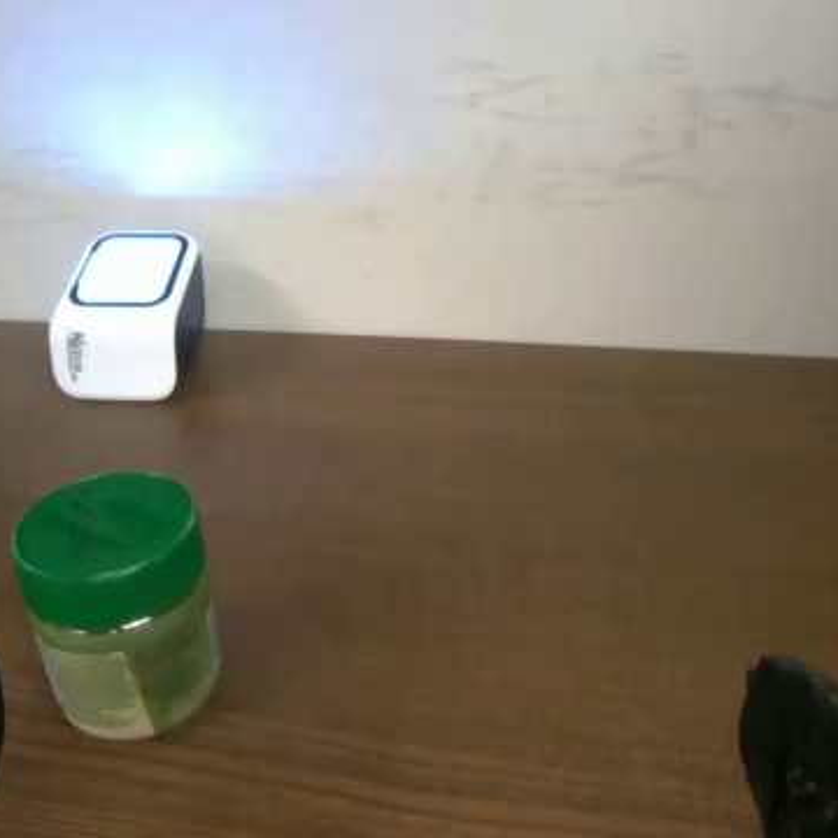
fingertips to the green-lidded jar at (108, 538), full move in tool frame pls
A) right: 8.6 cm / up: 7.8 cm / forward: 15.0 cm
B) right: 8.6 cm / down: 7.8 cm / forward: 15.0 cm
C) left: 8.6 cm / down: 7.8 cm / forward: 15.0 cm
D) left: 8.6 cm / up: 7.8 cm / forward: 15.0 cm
C
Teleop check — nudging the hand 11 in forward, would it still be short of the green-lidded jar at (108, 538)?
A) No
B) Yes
A
